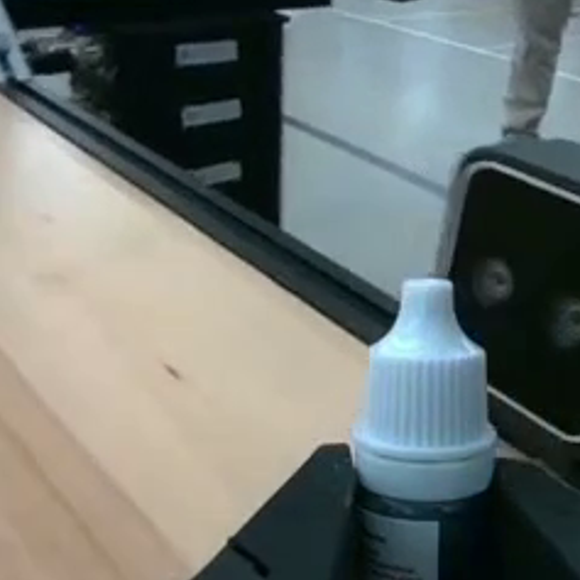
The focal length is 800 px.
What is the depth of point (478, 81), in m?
3.472
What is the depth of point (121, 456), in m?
0.150
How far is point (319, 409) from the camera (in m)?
0.166
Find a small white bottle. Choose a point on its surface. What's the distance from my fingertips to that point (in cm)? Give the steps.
Where the fingertips would meet: pixel (430, 486), depth ≈ 11.0 cm
Small white bottle: pixel (424, 441), depth ≈ 9.2 cm
Ahead = object depth - fingertip depth = 9.2 - 11.0 = -1.8 cm
Right of the fingertips ≈ -0.2 cm
Down from the fingertips ≈ -0.8 cm
Total distance = √(ahead² + right² + down²) = √((-1.8)² + (-0.2)² + (-0.8)²) = 2.0 cm
